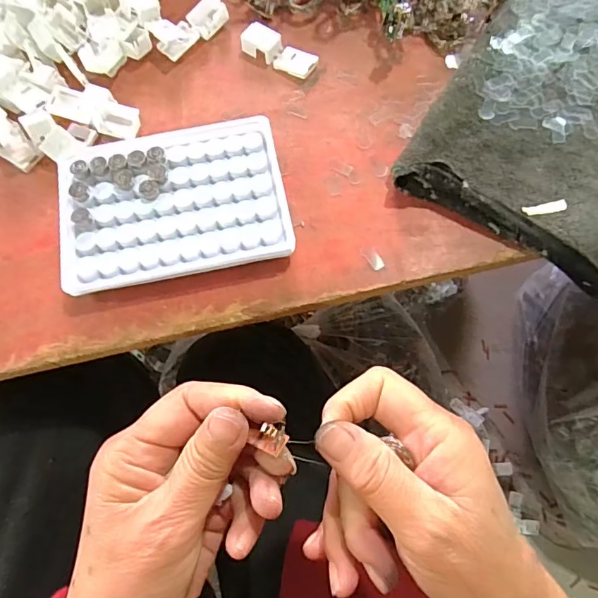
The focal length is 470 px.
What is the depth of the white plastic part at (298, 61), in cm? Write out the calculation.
Edge pixels: (277, 56), (314, 69)
Actual span: about 2.7 cm
Span in pixels = sqrt((314 - 277)^2 + (69 - 56)^2) = 39 px
Depth = focal length * actual span / span in pixels = 470 * 2.7 / 39 = 32.5 cm
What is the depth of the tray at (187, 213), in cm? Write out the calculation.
Edge pixels: (59, 226), (283, 183)
Actual span: about 13.6 cm
Span in pixels = sqrt((283 - 59)^2 + (226 - 183)^2) = 228 px
Depth = focal length * actual span / span in pixels = 470 * 13.6 / 228 = 28.0 cm
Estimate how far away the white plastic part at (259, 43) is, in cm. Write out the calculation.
Edge pixels: (241, 33), (280, 53)
Actual span: about 3.0 cm
Span in pixels = sqrt((280 - 241)^2 + (53 - 33)^2) = 44 px
Depth = focal length * actual span / span in pixels = 470 * 3.0 / 44 = 32.0 cm
